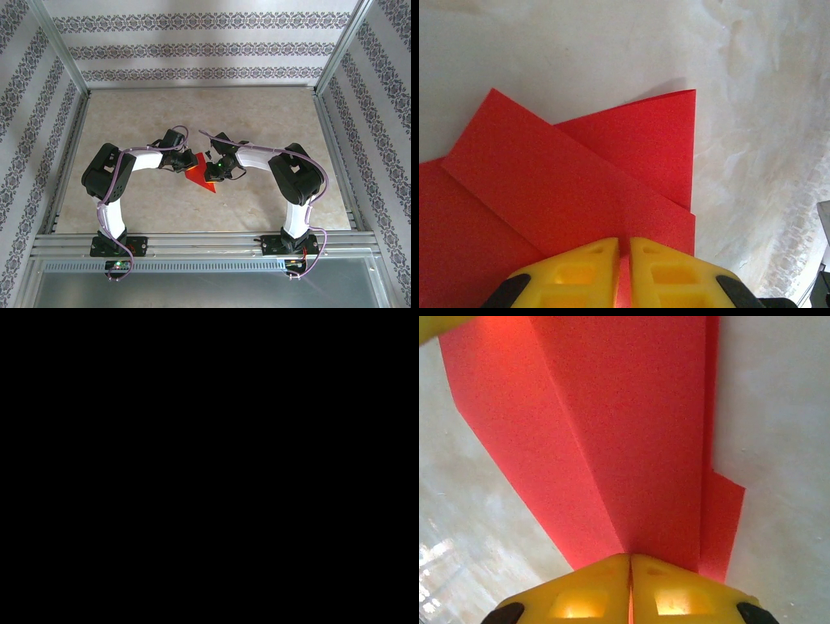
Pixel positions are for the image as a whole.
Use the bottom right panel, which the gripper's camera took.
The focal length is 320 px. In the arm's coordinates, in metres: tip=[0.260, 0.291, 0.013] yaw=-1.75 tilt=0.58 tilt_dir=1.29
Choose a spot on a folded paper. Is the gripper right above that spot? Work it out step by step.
Folded paper: at (630, 414)
Where the gripper would land: (638, 562)
Offset right in the picture ≈ 0.000 m
Offset up in the picture ≈ 0.047 m
Picture right, in the arm's axes = (cos(yaw), sin(yaw)) = (cos(-1.75), sin(-1.75)) = (-0.178, -0.984)
Picture up, in the arm's axes = (-sin(yaw), cos(yaw)) = (0.984, -0.178)
Move = offset right × picture right + offset up × picture up = 0.000 × (-0.178, -0.984) + 0.047 × (0.984, -0.178) = (0.046, -0.008) m
New position = tip + move = (0.260, 0.291) + (0.046, -0.008) = (0.306, 0.283) m
Length of the move = √(0.046² + (-0.008)²) = 0.047 m
Lined up (within 0.02 m)? 0.047 ≥ 0.02, so no
